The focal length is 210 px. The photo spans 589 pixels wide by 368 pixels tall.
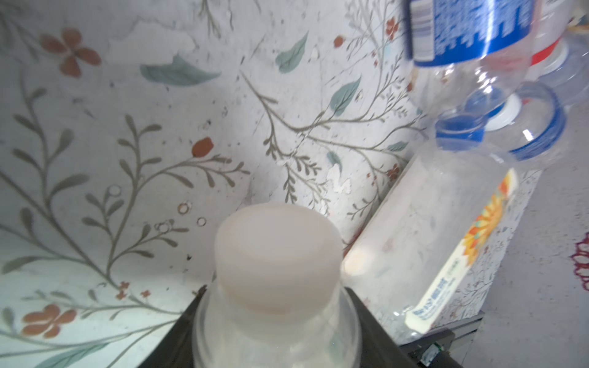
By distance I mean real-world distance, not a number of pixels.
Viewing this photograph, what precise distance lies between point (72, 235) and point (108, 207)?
0.65 inches

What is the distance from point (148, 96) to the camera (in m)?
0.09

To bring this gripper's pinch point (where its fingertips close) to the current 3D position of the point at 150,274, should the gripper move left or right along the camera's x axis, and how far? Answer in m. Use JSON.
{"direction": "left", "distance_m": 0.064}

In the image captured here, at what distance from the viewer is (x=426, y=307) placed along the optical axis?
0.430 ft

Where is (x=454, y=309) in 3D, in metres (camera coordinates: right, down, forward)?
(0.328, 0.219, 0.379)

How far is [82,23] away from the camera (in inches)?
2.90

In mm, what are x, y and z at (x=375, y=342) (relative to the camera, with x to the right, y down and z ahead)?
(31, 47, 64)

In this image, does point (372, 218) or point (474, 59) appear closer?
point (474, 59)

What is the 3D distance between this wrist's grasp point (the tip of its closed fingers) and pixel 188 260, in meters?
0.05

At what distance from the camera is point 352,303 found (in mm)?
82

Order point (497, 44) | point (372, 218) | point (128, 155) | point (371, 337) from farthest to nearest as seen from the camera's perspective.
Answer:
point (372, 218) > point (497, 44) > point (128, 155) > point (371, 337)

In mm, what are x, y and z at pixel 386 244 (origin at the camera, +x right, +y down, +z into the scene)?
(92, 49, 172)

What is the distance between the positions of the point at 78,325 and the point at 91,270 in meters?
0.03

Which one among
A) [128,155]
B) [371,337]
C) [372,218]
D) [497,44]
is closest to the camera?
[371,337]

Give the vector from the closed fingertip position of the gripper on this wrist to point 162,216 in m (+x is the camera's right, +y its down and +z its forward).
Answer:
(-0.055, -0.035, 0.008)

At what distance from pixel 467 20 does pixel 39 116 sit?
205 millimetres

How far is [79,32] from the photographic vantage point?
74 millimetres

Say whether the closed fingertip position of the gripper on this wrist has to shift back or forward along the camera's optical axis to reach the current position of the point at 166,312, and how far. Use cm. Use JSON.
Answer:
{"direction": "forward", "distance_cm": 2.0}

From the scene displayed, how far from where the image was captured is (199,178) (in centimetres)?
10.6

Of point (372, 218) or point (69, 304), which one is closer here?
point (69, 304)

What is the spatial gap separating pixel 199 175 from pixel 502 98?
204 millimetres

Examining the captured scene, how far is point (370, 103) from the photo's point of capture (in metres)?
0.15

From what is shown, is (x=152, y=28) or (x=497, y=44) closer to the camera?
(x=152, y=28)

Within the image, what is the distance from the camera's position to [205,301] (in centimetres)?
8.0

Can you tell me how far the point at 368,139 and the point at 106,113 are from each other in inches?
6.21

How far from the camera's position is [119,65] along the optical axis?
81mm

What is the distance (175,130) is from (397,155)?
17.5 centimetres
